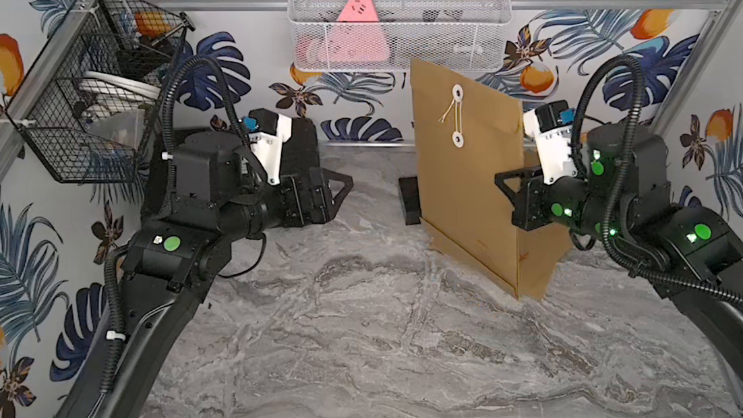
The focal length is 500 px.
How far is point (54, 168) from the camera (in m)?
0.79
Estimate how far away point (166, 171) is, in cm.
111.6
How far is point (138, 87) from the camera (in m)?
0.84
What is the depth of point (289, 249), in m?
1.05
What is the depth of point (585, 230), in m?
0.55
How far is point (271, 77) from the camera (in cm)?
111.5
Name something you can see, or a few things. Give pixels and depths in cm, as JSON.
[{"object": "black wire basket", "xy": [79, 110], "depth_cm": 85.8}, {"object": "pink triangle item", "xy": [358, 35], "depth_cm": 92.7}]
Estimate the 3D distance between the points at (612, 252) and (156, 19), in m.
0.90
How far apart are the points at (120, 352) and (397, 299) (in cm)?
61.1
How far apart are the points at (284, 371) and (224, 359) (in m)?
0.11
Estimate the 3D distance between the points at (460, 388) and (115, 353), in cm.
60.6
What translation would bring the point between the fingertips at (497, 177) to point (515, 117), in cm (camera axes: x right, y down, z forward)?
0.2, -6.8, -8.1
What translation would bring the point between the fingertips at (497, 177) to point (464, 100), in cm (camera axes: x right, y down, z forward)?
-4.6, -10.6, 0.3
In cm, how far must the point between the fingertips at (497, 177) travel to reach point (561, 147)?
12.0
